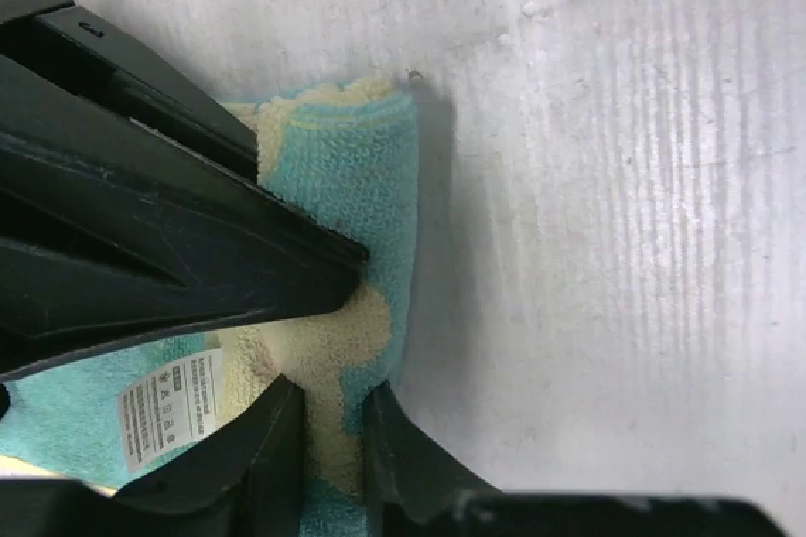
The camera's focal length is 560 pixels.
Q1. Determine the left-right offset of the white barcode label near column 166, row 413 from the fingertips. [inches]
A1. left: 2.0

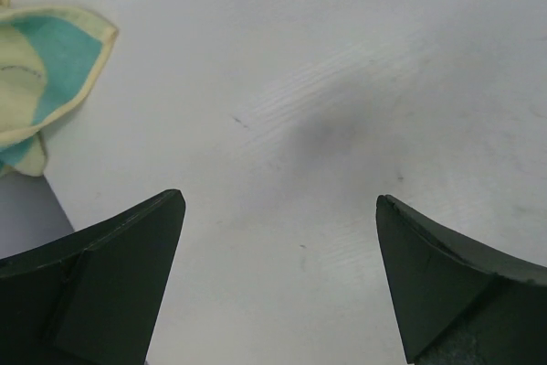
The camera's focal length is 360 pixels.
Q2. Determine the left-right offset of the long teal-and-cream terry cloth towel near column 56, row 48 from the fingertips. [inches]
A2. left: 7.8

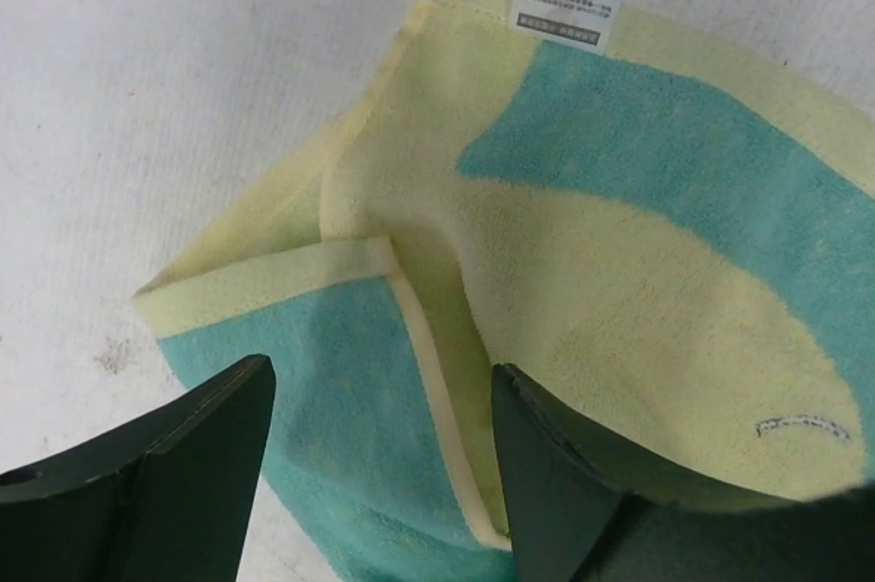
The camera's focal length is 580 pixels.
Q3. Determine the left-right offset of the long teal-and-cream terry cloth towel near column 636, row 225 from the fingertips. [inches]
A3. right: 3.2

